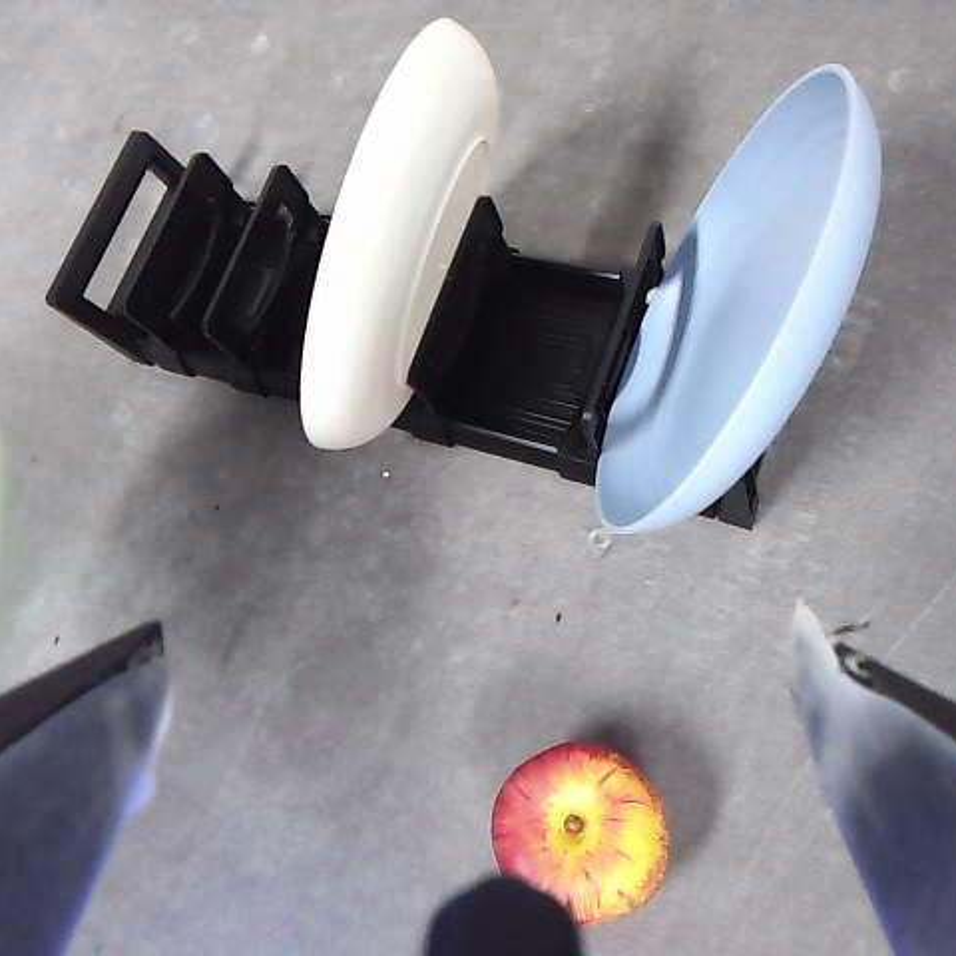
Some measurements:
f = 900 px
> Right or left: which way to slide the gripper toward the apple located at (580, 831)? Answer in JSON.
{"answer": "right"}
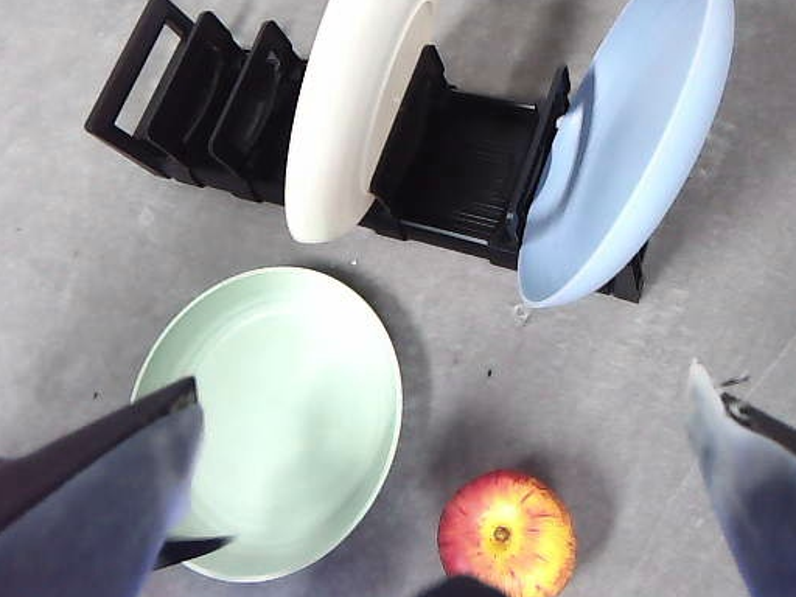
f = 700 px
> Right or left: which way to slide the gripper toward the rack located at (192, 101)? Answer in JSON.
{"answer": "left"}
